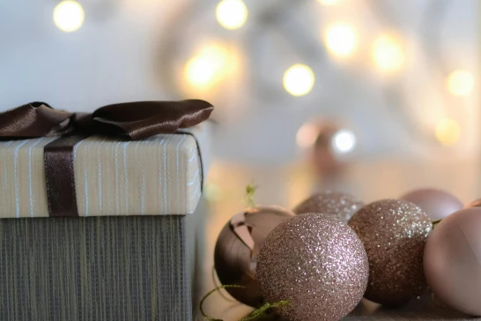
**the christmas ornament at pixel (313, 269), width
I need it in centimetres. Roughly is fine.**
5cm.

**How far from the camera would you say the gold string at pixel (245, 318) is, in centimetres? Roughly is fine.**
52cm.

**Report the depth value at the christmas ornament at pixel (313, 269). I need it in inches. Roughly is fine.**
20in.

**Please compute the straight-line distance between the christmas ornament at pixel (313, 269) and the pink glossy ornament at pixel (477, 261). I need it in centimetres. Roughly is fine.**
8cm.

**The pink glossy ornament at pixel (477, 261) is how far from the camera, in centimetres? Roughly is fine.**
53cm.

